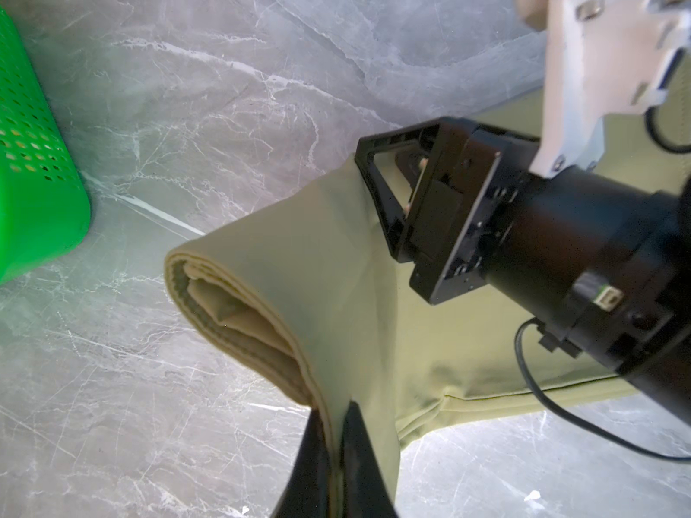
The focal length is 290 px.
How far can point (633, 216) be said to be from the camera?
3.85 inches

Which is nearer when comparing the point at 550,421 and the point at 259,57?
the point at 259,57

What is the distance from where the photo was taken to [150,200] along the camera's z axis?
0.23 meters

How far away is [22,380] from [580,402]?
0.47 m

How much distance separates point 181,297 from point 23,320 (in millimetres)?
271

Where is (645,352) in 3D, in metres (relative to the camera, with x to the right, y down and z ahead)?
(0.092, 0.027, 0.093)

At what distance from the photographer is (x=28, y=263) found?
0.620 feet

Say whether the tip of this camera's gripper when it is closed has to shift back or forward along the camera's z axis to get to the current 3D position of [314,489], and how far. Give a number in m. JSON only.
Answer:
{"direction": "back", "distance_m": 0.034}

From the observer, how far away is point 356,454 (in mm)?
70

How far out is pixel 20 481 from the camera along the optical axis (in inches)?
10.01

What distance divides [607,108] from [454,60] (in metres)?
0.15

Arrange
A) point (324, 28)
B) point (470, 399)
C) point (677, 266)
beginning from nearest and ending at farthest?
point (677, 266), point (324, 28), point (470, 399)

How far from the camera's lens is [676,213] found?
9.5 cm

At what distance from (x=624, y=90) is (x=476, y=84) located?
0.473 feet

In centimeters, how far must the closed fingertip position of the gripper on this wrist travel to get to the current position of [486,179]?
9.3

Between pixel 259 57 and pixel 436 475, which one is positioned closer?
pixel 259 57

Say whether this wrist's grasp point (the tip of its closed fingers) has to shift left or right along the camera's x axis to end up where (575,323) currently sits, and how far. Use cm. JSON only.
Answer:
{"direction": "right", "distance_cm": 8.4}

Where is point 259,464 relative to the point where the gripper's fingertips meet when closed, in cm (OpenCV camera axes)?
(-7.1, 11.8, 15.8)

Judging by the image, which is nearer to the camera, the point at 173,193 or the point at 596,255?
the point at 596,255

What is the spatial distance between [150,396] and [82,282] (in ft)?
0.35

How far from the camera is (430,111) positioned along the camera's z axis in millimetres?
228

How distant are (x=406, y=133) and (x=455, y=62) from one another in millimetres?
128

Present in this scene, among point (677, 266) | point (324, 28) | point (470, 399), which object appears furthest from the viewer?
point (470, 399)

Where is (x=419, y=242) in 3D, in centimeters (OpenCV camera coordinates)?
(3.2, -0.7, 13.0)

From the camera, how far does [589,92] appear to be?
0.352 feet

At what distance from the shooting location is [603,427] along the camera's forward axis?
249 mm

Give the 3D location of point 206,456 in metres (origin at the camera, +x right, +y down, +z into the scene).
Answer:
(-0.123, 0.162, 0.252)
